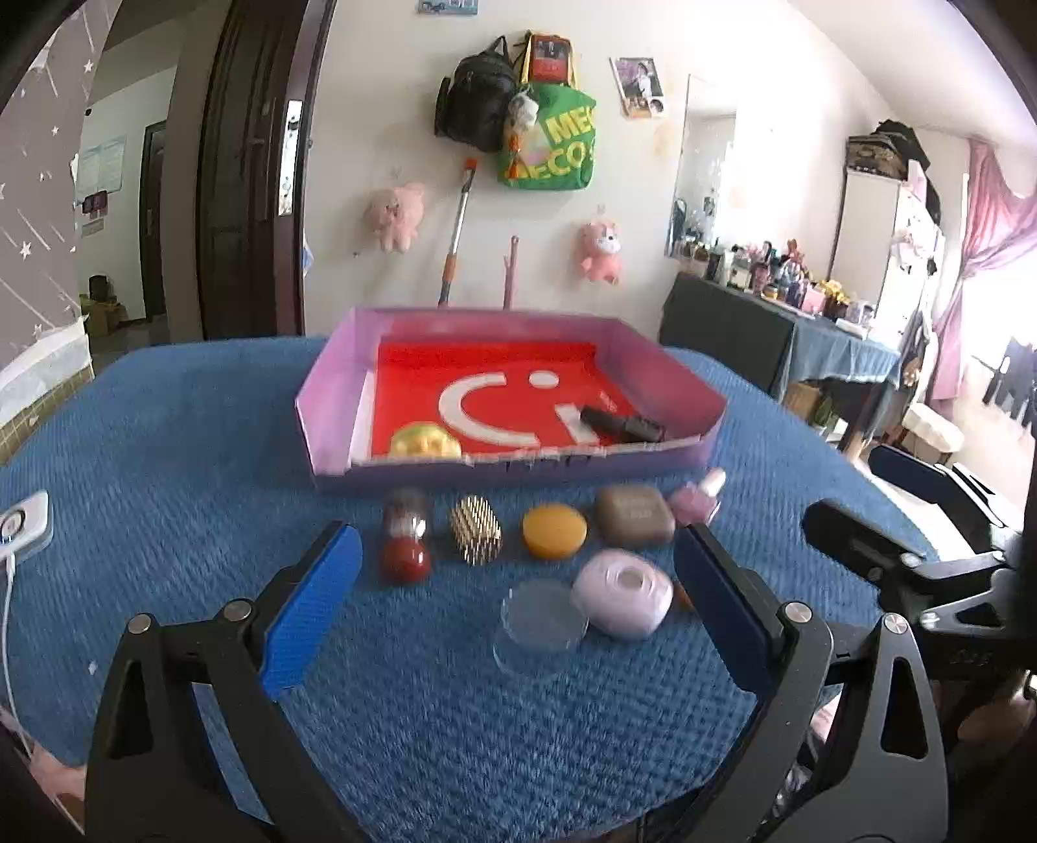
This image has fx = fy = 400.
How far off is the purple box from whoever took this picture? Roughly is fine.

Relative to the camera, the purple box sits at a depth of 32 centimetres.

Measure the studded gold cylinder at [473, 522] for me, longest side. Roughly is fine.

The longest side of the studded gold cylinder at [473, 522] is approximately 4 centimetres.

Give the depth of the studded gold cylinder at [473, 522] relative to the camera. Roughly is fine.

From where the picture was taken, the studded gold cylinder at [473, 522] is about 21 centimetres away.

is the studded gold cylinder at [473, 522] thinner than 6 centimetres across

Yes

